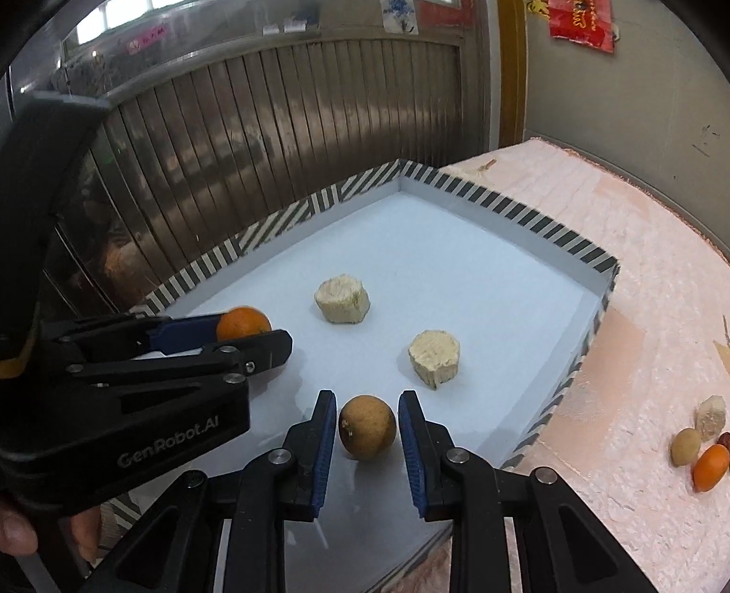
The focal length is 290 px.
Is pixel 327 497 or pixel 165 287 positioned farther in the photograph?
pixel 165 287

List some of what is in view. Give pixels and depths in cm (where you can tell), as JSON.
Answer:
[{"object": "striped-rim tray", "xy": [503, 210], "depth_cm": 21.5}, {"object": "brown fruit", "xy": [367, 433], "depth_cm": 10.6}, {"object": "pink cloth", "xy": [622, 322]}]

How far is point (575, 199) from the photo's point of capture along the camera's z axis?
0.937 ft

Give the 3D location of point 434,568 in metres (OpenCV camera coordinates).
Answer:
(0.031, 0.114, 0.082)

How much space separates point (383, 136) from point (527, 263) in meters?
0.352

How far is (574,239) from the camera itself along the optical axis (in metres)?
0.173

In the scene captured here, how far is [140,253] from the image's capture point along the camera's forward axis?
0.910 ft

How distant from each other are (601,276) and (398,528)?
209mm

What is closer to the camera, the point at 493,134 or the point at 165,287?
the point at 165,287

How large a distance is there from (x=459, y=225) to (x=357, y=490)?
21.9 cm

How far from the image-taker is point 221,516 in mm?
57

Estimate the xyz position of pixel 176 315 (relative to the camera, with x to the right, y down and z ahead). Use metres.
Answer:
(-0.149, 0.011, 0.198)

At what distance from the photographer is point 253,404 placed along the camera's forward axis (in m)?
0.147

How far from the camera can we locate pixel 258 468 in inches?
2.62

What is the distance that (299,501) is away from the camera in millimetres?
61

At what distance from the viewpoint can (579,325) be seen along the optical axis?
0.158m

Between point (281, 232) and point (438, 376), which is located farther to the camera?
point (281, 232)

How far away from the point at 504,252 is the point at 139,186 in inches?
14.87
